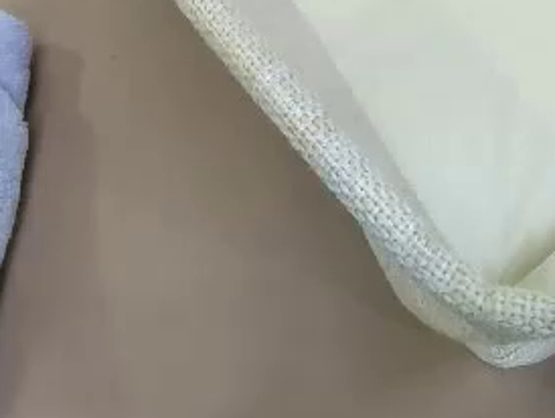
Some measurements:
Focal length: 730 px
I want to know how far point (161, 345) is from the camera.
Roughly 26.0 cm.

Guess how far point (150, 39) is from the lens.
Roughly 28.0 cm.

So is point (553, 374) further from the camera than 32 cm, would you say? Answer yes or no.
No.

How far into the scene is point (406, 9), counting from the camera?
Roughly 25.0 cm.

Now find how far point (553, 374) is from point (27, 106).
Roughly 22.6 cm.

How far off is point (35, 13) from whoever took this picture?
Roughly 29.8 cm.

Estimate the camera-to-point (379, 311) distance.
Roughly 24.3 cm.

